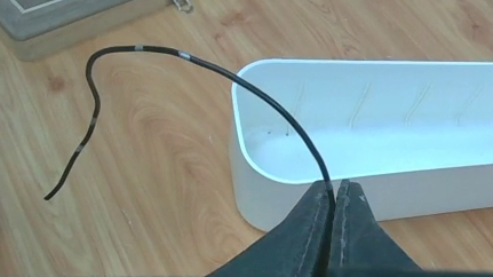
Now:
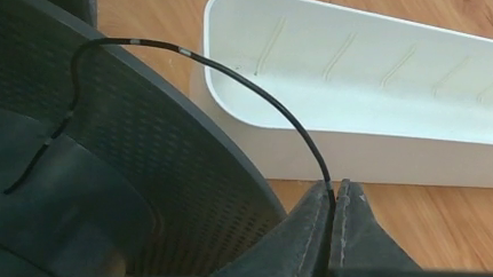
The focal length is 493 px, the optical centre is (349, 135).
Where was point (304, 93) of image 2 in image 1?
[333, 145]
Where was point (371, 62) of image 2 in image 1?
[391, 104]
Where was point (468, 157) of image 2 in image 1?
out of view
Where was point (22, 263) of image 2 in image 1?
moved
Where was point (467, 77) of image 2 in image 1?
[486, 101]
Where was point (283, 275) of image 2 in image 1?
on the gripper
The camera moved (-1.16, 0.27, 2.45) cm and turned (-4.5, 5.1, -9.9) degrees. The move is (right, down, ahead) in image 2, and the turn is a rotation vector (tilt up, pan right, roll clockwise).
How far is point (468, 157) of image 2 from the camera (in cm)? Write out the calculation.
Match in image 1: out of view, so can't triangulate
Estimated depth ≈ 35.6 cm
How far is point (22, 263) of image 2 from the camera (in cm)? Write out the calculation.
Match in image 1: it moved, so can't triangulate
Estimated depth ≈ 13.8 cm
